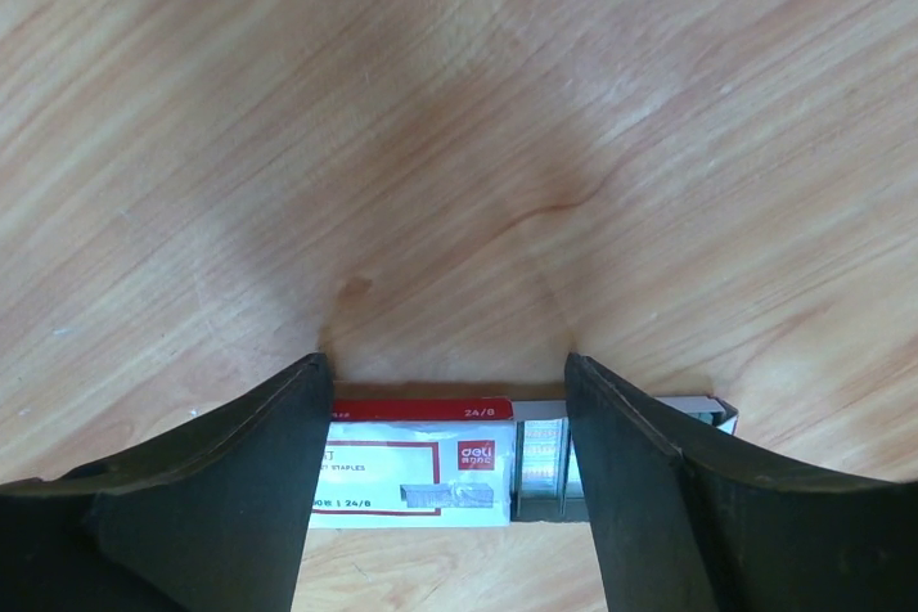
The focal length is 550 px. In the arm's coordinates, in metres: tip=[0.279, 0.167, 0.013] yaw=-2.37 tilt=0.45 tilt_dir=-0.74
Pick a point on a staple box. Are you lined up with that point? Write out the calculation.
Staple box: at (415, 463)
Going straight down, the gripper lands at: (432, 368)
Gap right in the picture ≈ -0.005 m
Gap up in the picture ≈ -0.023 m
Picture right, in the arm's axes = (cos(yaw), sin(yaw)) = (cos(-2.37), sin(-2.37)) = (-0.717, -0.697)
Picture up, in the arm's axes = (-sin(yaw), cos(yaw)) = (0.697, -0.717)
Move = gap right * picture right + gap up * picture up = -0.005 * (-0.717, -0.697) + (-0.023) * (0.697, -0.717) = (-0.012, 0.020) m
Target = tip + move = (0.279, 0.167) + (-0.012, 0.020) = (0.267, 0.187) m
Length of the move = sqrt((-0.012)^2 + 0.020^2) = 0.023 m
Lined up (within 0.02 m)? 0.023 >= 0.02, so no
